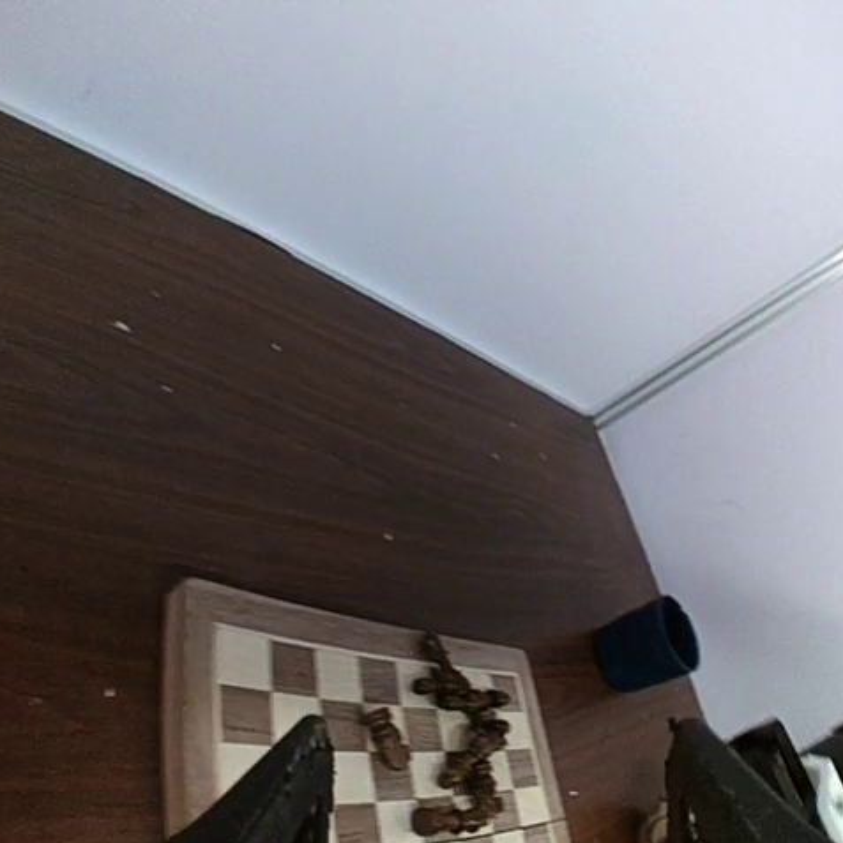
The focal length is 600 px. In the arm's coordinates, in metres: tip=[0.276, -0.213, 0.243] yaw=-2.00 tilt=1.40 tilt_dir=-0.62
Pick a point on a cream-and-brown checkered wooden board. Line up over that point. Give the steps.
Cream-and-brown checkered wooden board: at (255, 663)
Going straight down, the gripper lands at: (115, 825)
Error right in the image ≈ 0.038 m
Error up in the image ≈ 0.105 m
Image right, in the arm's axes = (cos(yaw), sin(yaw)) = (cos(-2.00), sin(-2.00)) = (-0.416, -0.909)
Image up, in the arm's axes = (-sin(yaw), cos(yaw)) = (0.909, -0.416)
Move = error right * image right + error up * image up = 0.038 * (-0.416, -0.909) + 0.105 * (0.909, -0.416) = (0.080, -0.078) m
Goal = tip + move = (0.276, -0.213) + (0.080, -0.078) = (0.356, -0.291) m
Length of the move = sqrt(0.080^2 + (-0.078)^2) = 0.112 m
Lined up already (within 0.02 m)? 0.112 >= 0.02, so no
